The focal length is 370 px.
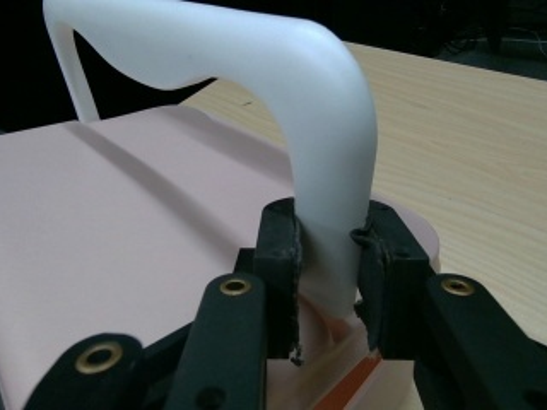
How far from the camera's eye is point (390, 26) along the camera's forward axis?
1450mm

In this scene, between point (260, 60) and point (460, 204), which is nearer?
point (260, 60)

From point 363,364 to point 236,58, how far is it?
0.103 metres

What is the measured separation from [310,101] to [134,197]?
0.118 m

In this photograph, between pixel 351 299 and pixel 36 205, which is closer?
pixel 351 299

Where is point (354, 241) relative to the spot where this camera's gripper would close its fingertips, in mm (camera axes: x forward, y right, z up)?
(-25, 4, -2)

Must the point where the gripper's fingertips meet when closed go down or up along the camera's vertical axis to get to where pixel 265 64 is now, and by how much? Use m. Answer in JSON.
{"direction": "up", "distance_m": 0.036}

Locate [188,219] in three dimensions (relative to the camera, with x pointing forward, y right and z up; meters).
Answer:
(0.152, -0.034, -0.006)

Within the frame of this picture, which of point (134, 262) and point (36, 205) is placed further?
point (36, 205)

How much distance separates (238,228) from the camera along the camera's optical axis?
5.72 inches

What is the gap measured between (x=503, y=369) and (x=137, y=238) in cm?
11.8

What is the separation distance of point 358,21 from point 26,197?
5.188ft

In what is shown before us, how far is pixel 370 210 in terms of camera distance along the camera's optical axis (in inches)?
3.84

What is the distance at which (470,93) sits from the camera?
45.5 cm

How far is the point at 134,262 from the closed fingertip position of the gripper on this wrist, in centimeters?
6.1

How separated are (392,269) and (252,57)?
52 millimetres

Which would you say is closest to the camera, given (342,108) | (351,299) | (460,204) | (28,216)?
(342,108)

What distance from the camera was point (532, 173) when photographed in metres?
0.348

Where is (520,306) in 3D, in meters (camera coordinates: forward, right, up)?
(0.267, 0.185, -0.076)

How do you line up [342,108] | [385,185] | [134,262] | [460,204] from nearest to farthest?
[342,108]
[134,262]
[460,204]
[385,185]

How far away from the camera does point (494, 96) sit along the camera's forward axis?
0.440 m

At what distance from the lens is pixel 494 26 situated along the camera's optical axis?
140.3cm

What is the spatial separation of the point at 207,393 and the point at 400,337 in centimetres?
4.4

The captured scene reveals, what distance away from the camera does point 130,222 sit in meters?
0.148

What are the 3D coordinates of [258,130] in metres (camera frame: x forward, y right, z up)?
(0.497, -0.019, 0.099)

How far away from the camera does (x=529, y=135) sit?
383 mm

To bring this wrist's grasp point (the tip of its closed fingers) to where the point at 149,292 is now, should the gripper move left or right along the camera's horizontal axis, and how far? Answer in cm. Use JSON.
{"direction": "left", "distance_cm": 4.9}
